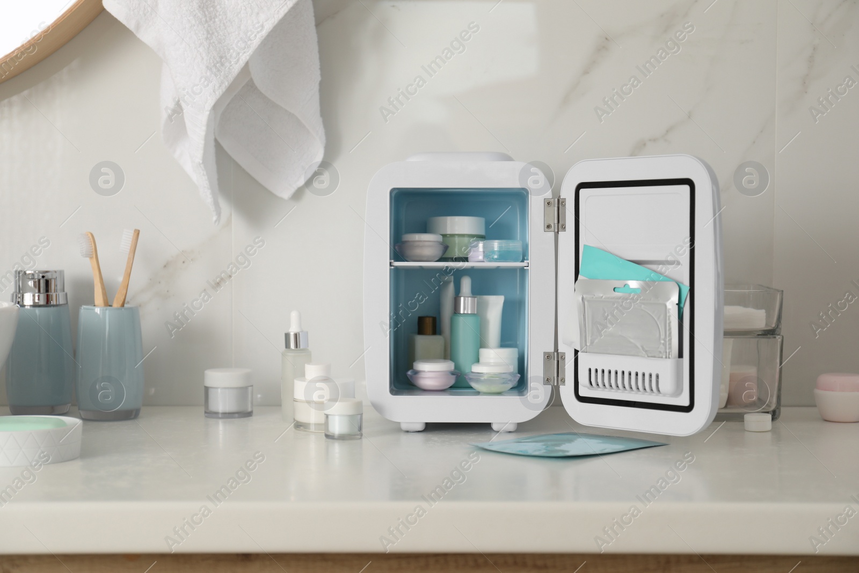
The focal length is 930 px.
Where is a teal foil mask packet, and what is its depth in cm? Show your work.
Position in the image: (567, 444)
Endpoints: (471, 444), (667, 444)
Size in pixels = 667 - 471 = 196 px
Physical size ≈ 17.3 cm
Depth = focal length · physical size / size in pixels = 930 · 17.3 / 196 = 82.1 cm
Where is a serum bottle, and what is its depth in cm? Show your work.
Position in the image: (465, 332)
Endpoints: (463, 387), (466, 276)
Size in pixels = √((466 - 463)² + (387 - 276)²) = 111 px
Physical size ≈ 11.2 cm
Depth = focal length · physical size / size in pixels = 930 · 11.2 / 111 = 93.8 cm
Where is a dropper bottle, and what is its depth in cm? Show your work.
Position in the image: (292, 363)
Endpoints: (285, 421), (299, 312)
Size in pixels = √((299 - 285)² + (421 - 312)²) = 110 px
Physical size ≈ 11.1 cm
Depth = focal length · physical size / size in pixels = 930 · 11.1 / 110 = 93.8 cm
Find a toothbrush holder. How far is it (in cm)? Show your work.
Position in the image: (109, 362)
Endpoints: (109, 306), (110, 419)
Size in pixels = √((110 - 109)² + (419 - 306)²) = 113 px
Physical size ≈ 11.3 cm
Depth = focal length · physical size / size in pixels = 930 · 11.3 / 113 = 93.0 cm
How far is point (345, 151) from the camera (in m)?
1.021
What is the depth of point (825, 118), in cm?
101.3
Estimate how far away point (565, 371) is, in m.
0.858
